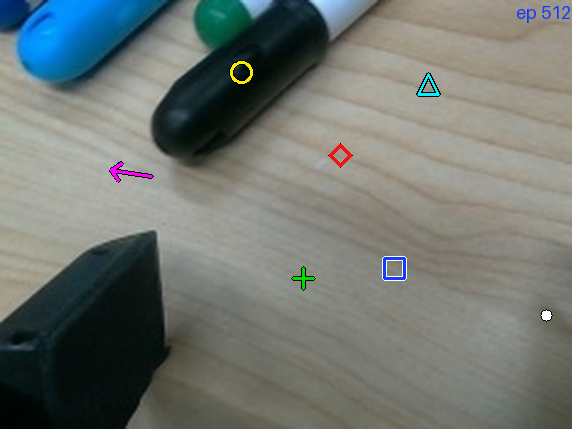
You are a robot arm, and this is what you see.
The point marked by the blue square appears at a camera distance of 10.7 cm.
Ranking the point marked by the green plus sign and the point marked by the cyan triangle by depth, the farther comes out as the point marked by the cyan triangle.
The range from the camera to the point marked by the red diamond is 12.2 cm.
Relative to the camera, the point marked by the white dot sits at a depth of 10.0 cm.
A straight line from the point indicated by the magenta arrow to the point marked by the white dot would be 9.8 cm long.
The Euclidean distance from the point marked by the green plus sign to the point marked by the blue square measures 1.8 cm.
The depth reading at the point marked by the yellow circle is 11.6 cm.
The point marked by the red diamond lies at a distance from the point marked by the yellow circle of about 2.8 cm.
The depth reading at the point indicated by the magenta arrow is 12.4 cm.
